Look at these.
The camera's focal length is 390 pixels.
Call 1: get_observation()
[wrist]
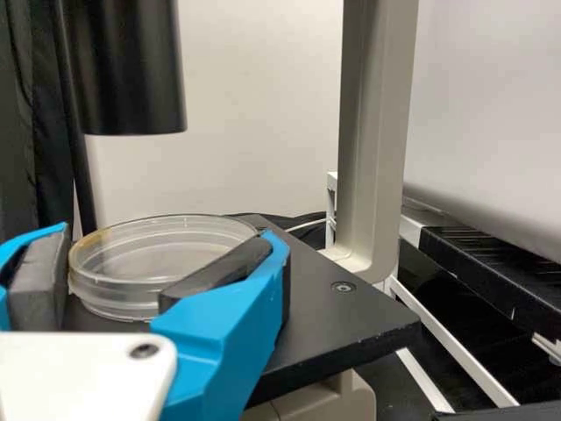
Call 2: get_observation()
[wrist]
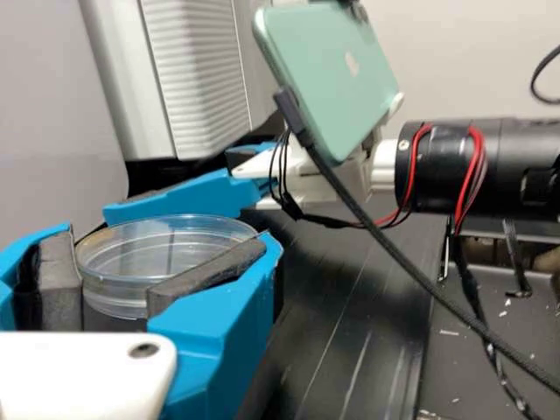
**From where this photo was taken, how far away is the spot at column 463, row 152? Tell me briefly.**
Approximately 211 mm.

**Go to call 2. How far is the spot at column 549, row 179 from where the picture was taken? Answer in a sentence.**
I'd say 193 mm.

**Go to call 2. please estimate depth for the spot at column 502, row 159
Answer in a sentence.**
That's 202 mm.

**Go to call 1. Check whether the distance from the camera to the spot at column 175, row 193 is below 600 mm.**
no

